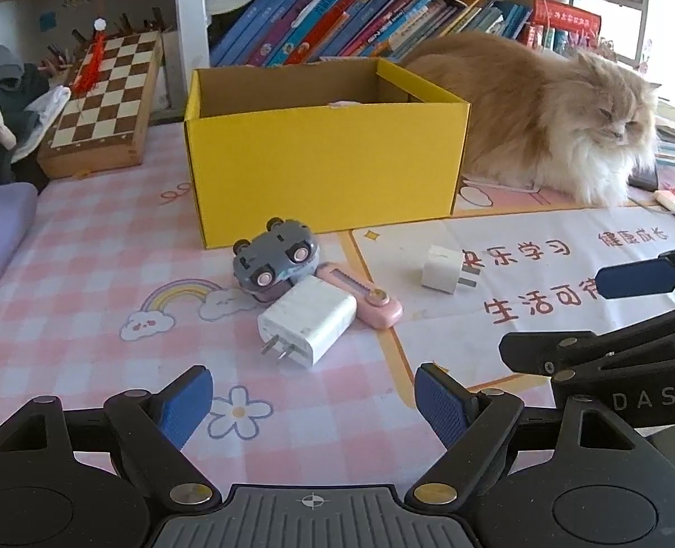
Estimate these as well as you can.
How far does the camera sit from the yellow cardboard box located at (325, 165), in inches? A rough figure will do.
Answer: 13 in.
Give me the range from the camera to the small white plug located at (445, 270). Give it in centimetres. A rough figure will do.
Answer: 30 cm.
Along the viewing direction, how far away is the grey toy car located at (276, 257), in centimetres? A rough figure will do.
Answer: 27 cm.
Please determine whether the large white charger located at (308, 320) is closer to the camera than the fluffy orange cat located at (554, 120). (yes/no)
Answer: Yes.
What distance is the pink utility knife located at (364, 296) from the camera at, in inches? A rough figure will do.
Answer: 11 in.
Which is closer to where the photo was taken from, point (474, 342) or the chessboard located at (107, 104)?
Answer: Point (474, 342).
